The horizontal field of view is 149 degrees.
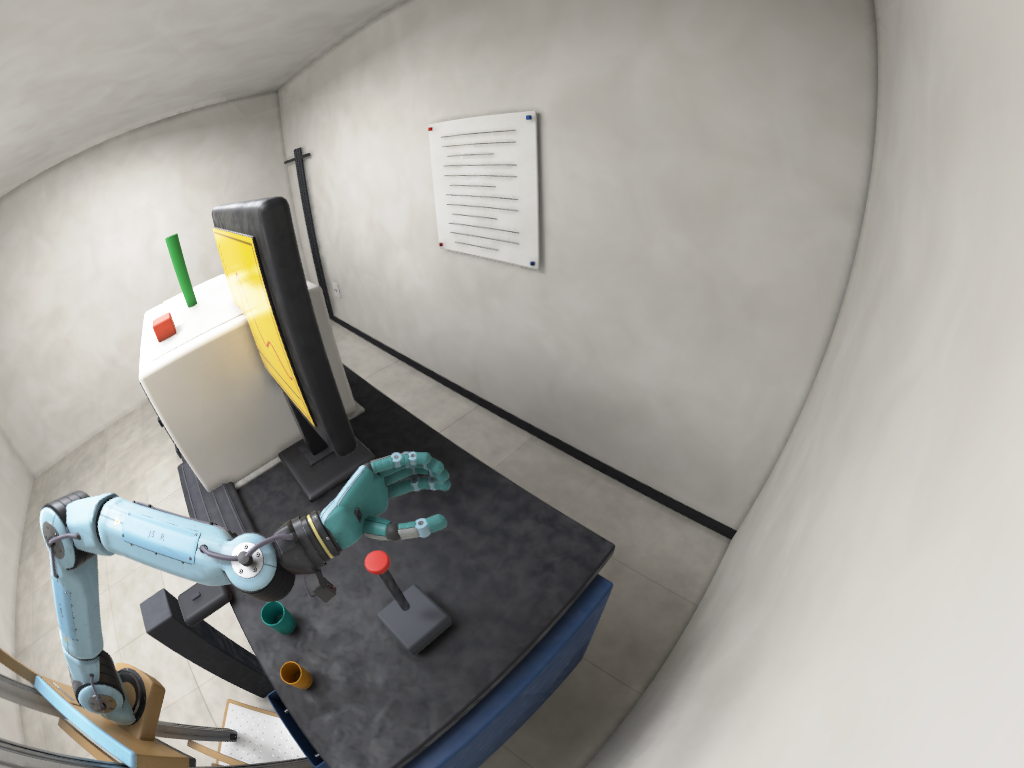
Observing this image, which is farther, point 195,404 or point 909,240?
point 195,404

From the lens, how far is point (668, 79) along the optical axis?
1.005m

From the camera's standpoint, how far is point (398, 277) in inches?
108.08

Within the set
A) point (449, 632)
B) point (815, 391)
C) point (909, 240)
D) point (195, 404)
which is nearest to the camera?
point (909, 240)

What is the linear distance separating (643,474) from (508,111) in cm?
192.8

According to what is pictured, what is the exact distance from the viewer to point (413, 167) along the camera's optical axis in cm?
208.2

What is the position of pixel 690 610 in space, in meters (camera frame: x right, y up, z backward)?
(0.811, -1.029, -1.461)

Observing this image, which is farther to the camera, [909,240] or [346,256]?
[346,256]

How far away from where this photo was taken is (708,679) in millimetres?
539

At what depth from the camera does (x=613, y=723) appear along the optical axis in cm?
108.9

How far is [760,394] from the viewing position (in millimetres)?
1346

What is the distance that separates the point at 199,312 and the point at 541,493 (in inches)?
72.32

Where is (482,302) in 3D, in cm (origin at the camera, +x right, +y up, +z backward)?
(-17.0, 47.1, -224.2)

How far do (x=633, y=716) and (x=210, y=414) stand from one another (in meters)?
1.701

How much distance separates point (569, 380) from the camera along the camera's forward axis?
2058mm

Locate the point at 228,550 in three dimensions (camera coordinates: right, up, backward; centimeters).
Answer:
(-31.2, -18.3, -32.9)

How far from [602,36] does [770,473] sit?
191.3 cm

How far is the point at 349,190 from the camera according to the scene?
2.682 meters

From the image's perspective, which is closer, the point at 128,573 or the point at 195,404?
the point at 195,404

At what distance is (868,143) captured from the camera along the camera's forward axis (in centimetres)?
67.2

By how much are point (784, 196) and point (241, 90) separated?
13.929ft

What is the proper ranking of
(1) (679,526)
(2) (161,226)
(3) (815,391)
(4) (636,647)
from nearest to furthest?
(3) (815,391) < (4) (636,647) < (1) (679,526) < (2) (161,226)

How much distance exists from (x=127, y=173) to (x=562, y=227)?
4.035 m
